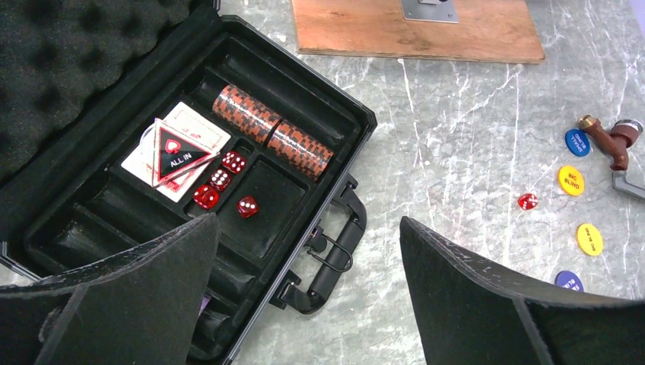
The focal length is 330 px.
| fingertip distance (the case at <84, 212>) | 257 millimetres |
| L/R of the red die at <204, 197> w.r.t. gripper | left |
